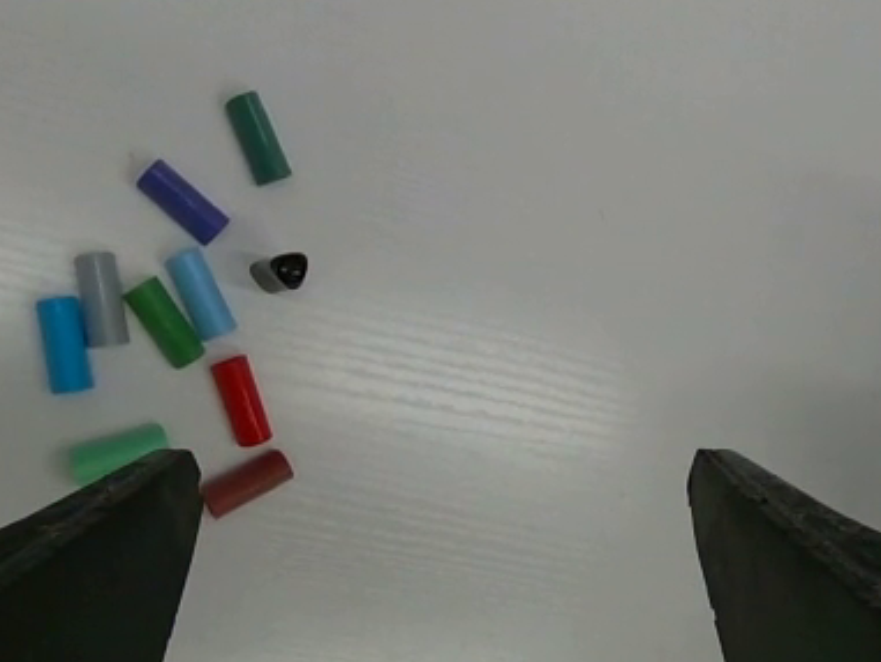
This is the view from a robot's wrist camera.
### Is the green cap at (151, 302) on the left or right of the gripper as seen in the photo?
Left

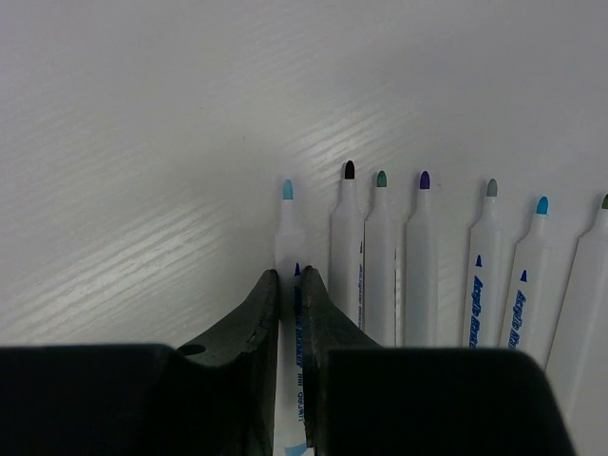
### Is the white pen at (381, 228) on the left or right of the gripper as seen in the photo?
Right

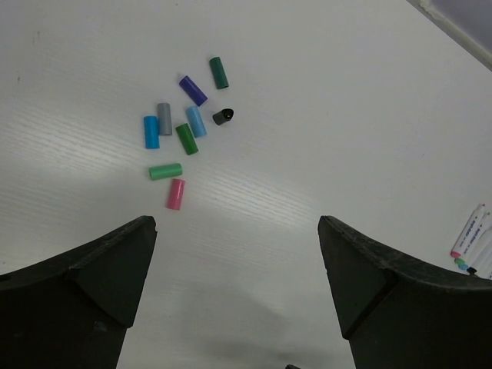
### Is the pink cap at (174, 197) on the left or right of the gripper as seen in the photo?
Left

